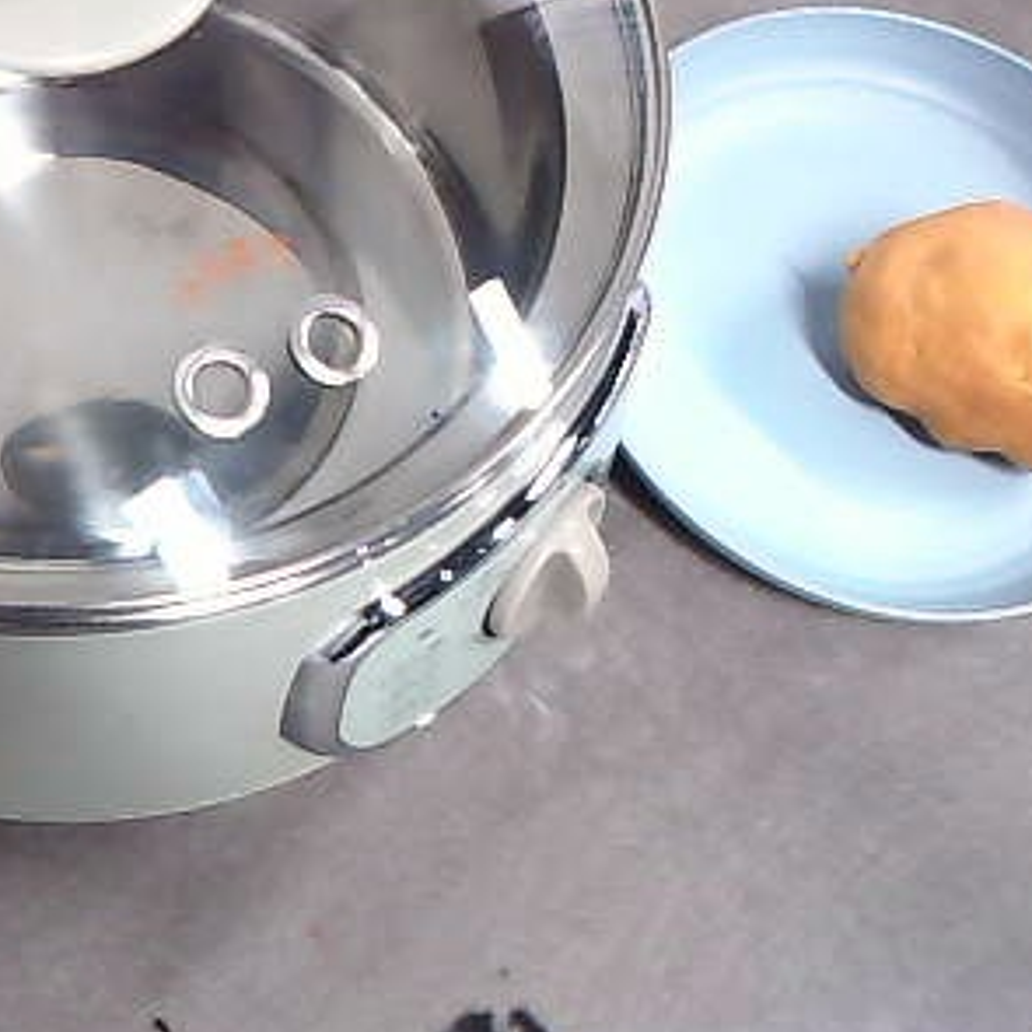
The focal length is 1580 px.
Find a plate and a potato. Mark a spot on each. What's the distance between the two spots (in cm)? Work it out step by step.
Plate: at (830, 120), depth ≈ 49.4 cm
Potato: at (995, 323), depth ≈ 43.2 cm
Gap in the image plane ≈ 8.5 cm
Depth gap = 49.4 − 43.2 = 6.2 cm
Distance = √(gap in the image plane² + depth gap²) = √(8.5² + 6.2²) = 10.5 cm
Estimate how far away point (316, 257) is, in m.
0.40
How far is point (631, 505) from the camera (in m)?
0.45
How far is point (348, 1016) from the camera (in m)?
0.39
